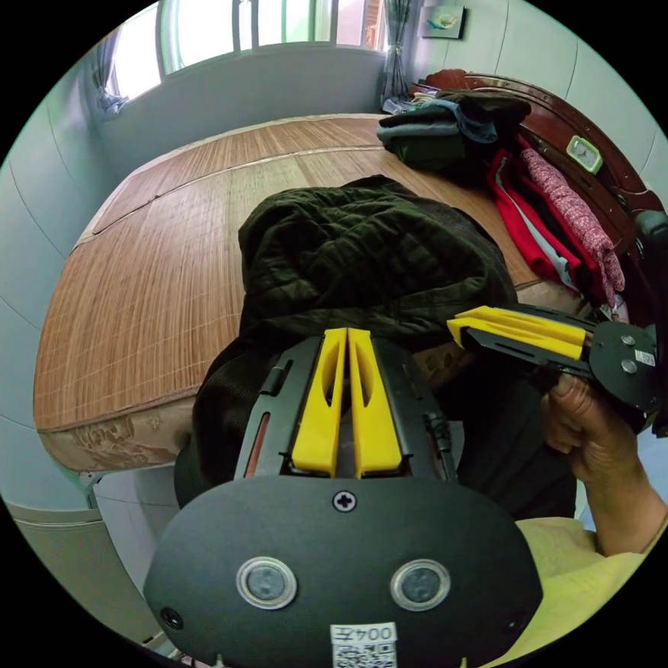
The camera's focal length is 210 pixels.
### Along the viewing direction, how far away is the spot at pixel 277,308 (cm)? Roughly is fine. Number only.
28

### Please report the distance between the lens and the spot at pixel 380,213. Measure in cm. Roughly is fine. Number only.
30

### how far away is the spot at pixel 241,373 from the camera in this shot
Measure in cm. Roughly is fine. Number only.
23

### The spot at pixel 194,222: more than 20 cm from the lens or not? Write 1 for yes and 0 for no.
1

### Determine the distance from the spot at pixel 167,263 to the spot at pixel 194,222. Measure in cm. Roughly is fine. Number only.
15

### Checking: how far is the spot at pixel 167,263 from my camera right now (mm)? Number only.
383

